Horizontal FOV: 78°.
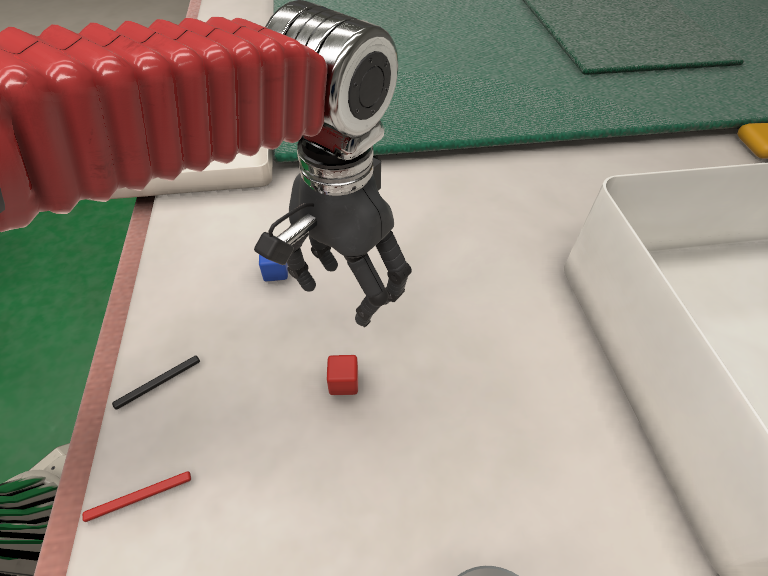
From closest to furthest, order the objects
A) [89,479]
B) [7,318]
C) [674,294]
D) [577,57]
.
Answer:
[674,294], [89,479], [577,57], [7,318]

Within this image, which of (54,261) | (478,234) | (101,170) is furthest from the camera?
(54,261)

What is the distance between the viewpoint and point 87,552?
1.715ft

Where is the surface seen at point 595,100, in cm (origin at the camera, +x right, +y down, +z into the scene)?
(47.4, -42.1, 106.4)

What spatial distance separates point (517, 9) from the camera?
4.497 ft

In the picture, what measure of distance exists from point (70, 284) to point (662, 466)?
6.396ft

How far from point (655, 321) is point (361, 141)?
0.435m

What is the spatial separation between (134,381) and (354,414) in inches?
12.13

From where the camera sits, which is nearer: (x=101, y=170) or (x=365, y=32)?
(x=101, y=170)

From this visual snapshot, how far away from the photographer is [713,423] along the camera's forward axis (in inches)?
19.48

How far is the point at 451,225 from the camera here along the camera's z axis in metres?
0.855

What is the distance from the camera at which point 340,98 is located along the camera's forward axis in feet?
0.967

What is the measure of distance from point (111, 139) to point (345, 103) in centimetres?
14.5

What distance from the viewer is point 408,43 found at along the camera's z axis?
48.28 inches

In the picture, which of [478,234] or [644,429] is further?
[478,234]

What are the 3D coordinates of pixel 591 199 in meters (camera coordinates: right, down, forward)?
(0.396, -0.169, 0.905)

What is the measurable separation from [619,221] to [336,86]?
18.62 inches

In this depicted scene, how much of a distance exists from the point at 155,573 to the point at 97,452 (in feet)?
0.566

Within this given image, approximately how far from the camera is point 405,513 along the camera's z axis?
0.552 metres

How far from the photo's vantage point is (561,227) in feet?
2.808

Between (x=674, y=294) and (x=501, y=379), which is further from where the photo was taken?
(x=501, y=379)

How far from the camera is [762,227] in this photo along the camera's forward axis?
802mm

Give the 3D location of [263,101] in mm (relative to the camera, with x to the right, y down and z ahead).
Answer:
(-65, -101, 256)
